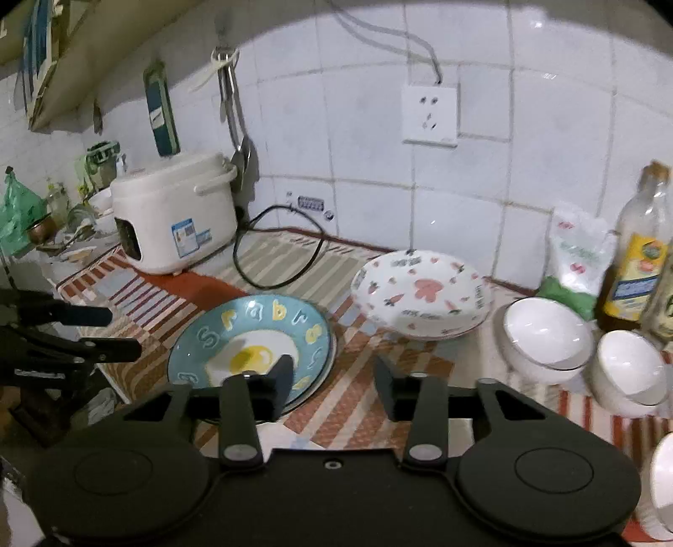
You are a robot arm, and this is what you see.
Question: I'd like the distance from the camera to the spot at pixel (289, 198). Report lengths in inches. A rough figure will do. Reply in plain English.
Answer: The picture puts the spot at pixel (289, 198) at a depth of 25in.

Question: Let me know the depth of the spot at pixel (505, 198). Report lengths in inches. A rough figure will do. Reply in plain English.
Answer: From where the picture was taken, the spot at pixel (505, 198) is about 16in away.

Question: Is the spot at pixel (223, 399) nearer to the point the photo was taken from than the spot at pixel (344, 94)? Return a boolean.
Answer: True

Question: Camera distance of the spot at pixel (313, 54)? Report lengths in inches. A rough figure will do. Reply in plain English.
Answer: The estimated depth of the spot at pixel (313, 54) from the camera is 17in.

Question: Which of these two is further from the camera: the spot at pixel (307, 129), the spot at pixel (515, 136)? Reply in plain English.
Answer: Looking at the spot at pixel (307, 129) and the spot at pixel (515, 136), the one further back is the spot at pixel (307, 129).

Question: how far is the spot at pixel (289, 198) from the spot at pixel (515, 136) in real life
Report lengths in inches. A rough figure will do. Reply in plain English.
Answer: The spot at pixel (515, 136) and the spot at pixel (289, 198) sit about 18in from each other.

